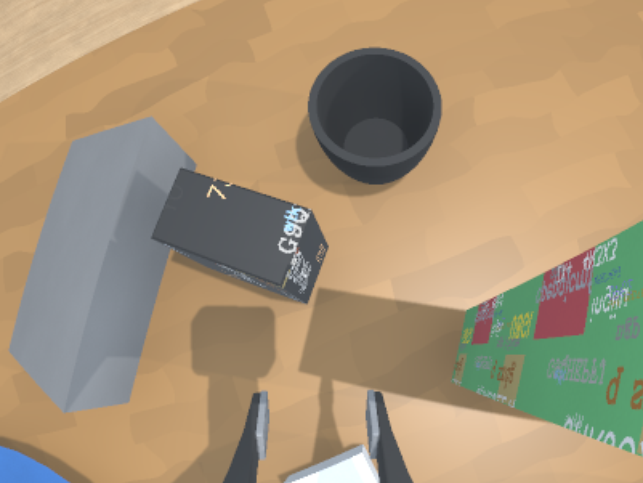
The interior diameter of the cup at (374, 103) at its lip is 0.044 m.
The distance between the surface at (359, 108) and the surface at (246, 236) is 0.094 m.
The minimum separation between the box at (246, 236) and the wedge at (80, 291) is 0.020 m.
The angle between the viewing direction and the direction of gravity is 14 deg.
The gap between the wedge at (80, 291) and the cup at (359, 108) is 0.060 m.
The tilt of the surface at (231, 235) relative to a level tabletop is 0 deg.
